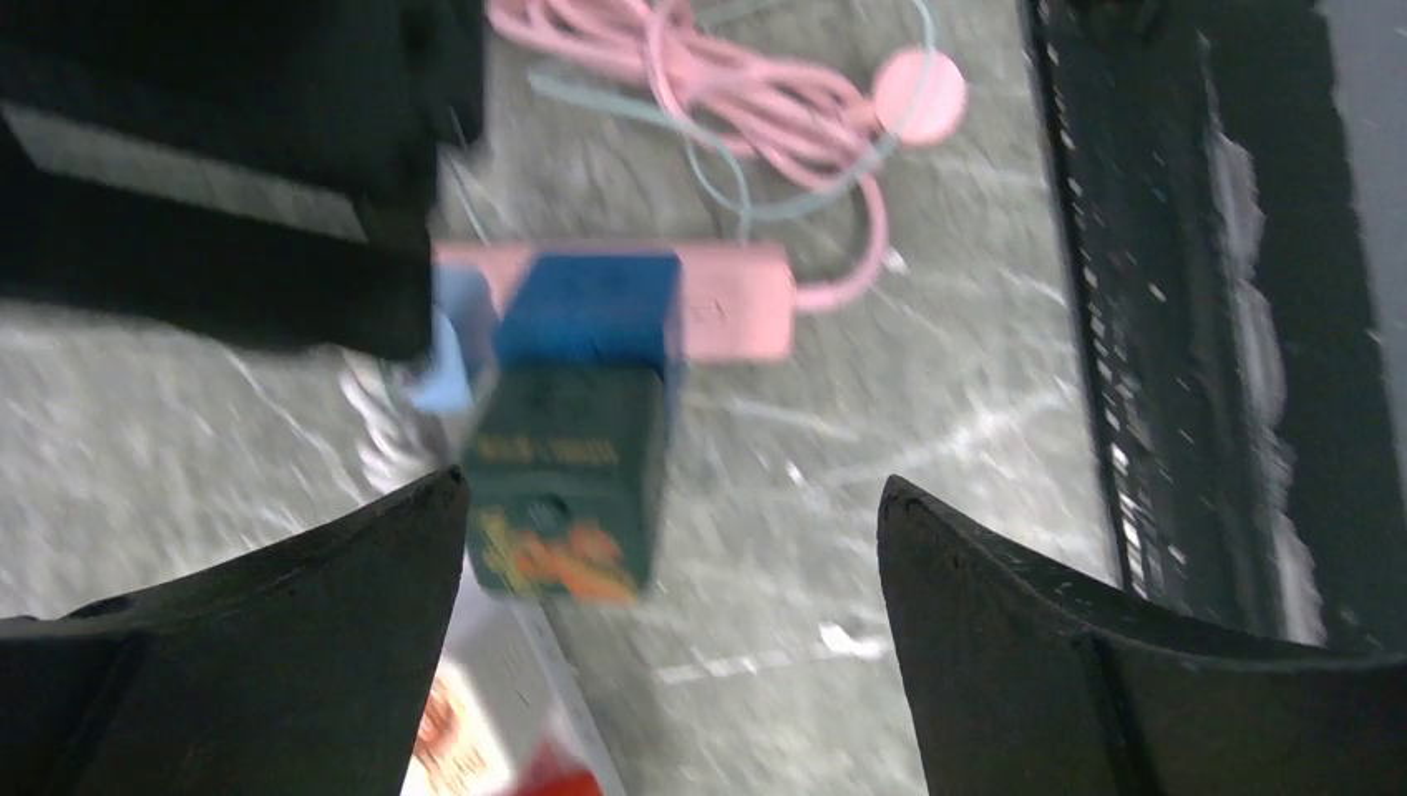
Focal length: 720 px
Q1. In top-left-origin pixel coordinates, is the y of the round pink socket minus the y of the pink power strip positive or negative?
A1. Negative.

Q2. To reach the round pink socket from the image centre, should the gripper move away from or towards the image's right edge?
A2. Towards.

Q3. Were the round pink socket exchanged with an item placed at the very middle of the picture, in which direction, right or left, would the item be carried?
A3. Right.

